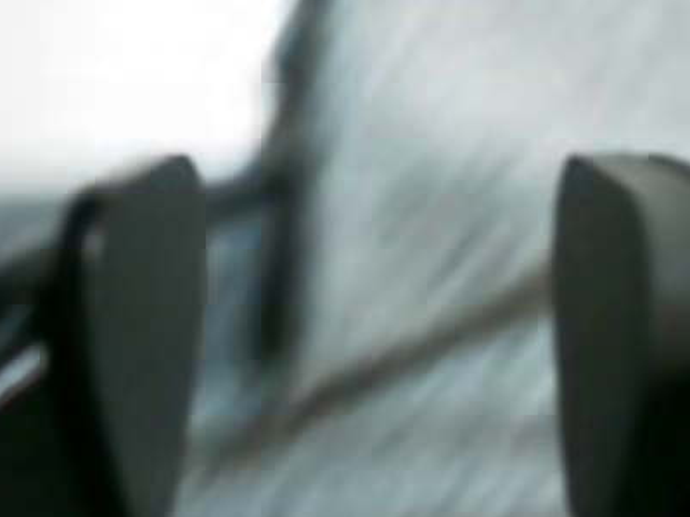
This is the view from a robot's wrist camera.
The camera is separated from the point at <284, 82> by 204mm.
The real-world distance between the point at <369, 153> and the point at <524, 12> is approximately 56mm.
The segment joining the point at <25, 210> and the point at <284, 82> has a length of 60mm.
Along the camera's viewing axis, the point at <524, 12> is 223mm out.
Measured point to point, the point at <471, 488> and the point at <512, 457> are 11mm apart.
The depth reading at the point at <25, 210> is 183mm.
